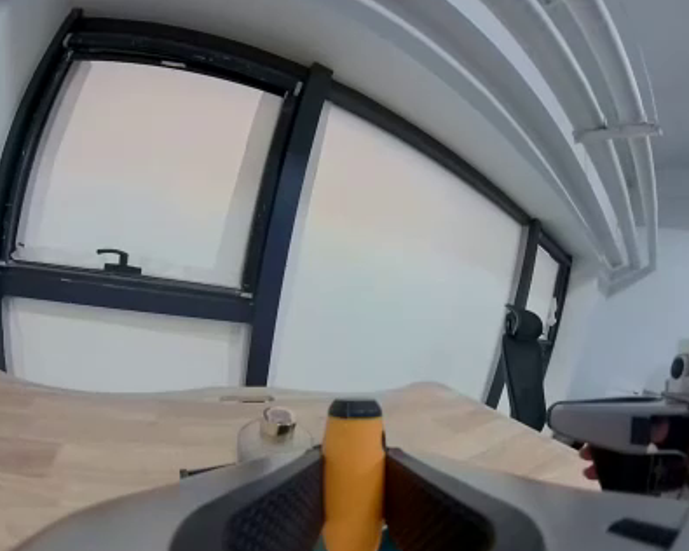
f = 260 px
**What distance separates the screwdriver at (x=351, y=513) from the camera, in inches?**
3.1 inches

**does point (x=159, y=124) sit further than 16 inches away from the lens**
yes

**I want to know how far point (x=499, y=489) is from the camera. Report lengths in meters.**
0.054 meters

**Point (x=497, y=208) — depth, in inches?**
57.2 inches

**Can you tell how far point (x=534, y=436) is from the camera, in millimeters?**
485 millimeters

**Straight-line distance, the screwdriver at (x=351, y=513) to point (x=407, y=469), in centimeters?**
3.4 centimeters

